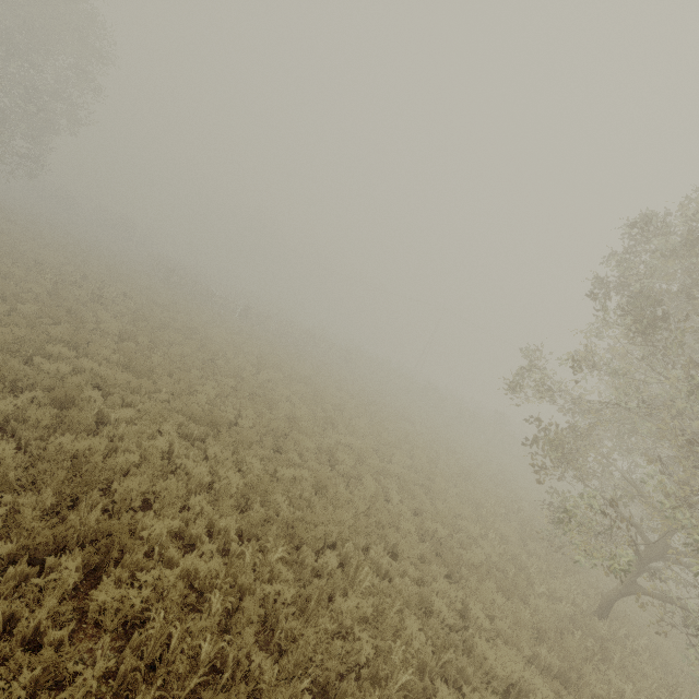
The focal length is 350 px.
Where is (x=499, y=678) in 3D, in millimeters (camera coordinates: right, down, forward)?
(2674, 5863, 6223)

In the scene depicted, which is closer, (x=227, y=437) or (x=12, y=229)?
(x=227, y=437)

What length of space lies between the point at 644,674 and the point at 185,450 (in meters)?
11.6

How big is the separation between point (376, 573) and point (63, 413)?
7.17 metres

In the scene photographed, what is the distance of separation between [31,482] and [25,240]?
23.1m

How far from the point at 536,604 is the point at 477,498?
523 cm

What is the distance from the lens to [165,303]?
22047 millimetres

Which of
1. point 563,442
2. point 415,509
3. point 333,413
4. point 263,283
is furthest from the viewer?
point 263,283

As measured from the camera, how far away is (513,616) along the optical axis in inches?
306

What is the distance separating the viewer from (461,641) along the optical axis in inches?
269

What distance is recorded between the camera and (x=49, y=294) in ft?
44.7

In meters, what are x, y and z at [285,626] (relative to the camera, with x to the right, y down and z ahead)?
(-0.95, 4.13, 5.21)

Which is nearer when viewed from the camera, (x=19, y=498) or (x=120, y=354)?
(x=19, y=498)

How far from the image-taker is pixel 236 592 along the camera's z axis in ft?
18.4

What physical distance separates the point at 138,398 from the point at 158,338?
5.73m

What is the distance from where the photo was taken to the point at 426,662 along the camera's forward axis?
5.70 metres

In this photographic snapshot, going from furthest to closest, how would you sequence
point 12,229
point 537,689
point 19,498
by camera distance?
point 12,229 → point 537,689 → point 19,498

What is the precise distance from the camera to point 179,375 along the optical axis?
1202cm

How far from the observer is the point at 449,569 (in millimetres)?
8797

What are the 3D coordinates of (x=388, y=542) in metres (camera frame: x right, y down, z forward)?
(0.99, 4.92, 8.91)

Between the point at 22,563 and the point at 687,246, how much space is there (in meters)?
12.9

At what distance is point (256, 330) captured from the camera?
28.5 m

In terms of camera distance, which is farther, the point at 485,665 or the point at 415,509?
the point at 415,509
